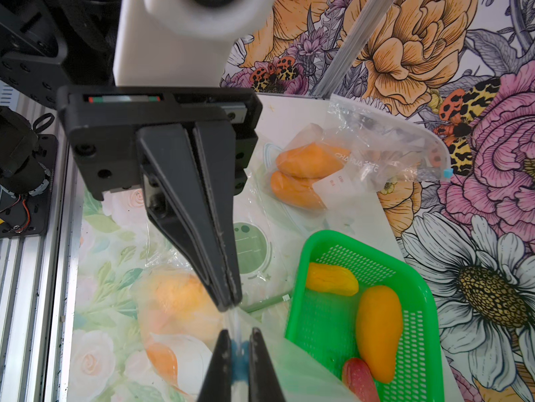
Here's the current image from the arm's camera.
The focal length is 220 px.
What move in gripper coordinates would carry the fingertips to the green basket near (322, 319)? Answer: right by 15.9 cm / down by 28.3 cm / forward by 24.2 cm
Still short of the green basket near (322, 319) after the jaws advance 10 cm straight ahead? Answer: yes
